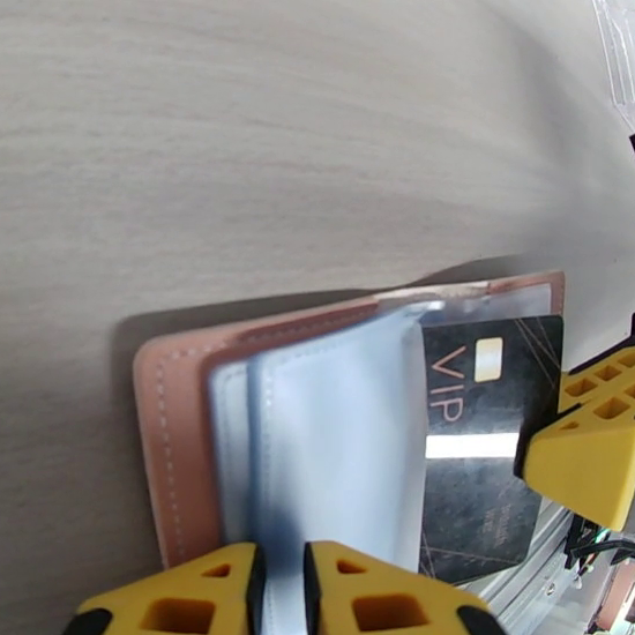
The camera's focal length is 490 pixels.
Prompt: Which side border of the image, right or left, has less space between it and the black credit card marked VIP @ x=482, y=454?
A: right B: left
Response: A

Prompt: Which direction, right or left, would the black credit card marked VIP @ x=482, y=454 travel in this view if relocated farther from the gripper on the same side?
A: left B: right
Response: B

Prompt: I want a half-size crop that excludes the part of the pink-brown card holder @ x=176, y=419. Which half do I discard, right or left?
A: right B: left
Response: B

